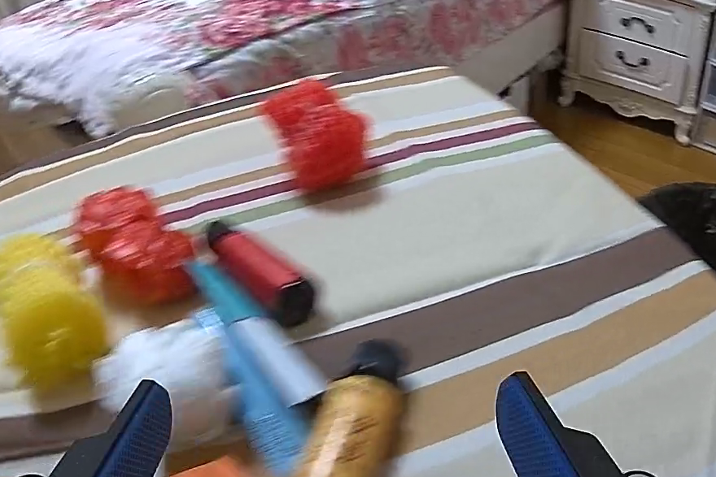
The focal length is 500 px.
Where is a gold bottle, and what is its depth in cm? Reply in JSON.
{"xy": [351, 443], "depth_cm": 14.8}
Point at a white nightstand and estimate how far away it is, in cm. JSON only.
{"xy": [635, 45], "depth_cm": 139.5}
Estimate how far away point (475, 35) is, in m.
1.054
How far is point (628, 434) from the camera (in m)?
0.153
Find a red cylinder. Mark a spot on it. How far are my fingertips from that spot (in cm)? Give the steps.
Where the fingertips would meet: pixel (332, 386), depth ≈ 13.1 cm
Red cylinder: pixel (261, 272), depth ≈ 21.0 cm
Forward = object depth - fingertip depth = 21.0 - 13.1 = 7.9 cm
Right of the fingertips ≈ -3.0 cm
Down from the fingertips ≈ -2.8 cm
Total distance = sqrt(forward^2 + right^2 + down^2) = sqrt(7.9^2 + (-3.0)^2 + (-2.8)^2) = 8.9 cm
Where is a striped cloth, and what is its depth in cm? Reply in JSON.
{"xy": [489, 240], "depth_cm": 24.1}
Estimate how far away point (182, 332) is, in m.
0.171
